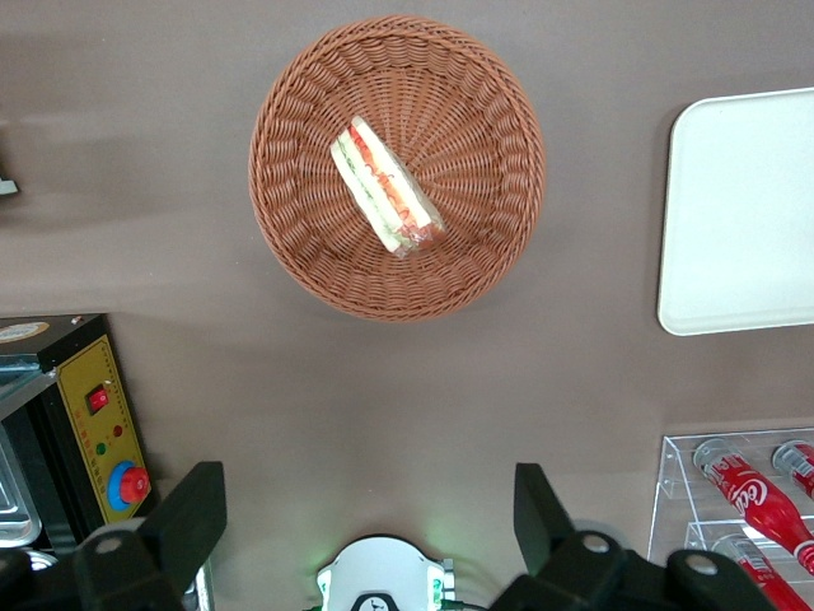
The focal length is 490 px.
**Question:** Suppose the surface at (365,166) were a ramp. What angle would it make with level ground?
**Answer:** 45 deg

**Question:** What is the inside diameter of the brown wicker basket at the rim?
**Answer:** 272 mm

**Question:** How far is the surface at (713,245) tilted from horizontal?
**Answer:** 0 deg

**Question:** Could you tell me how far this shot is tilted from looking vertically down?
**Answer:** 20 deg

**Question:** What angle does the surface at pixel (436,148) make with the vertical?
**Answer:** 87 deg

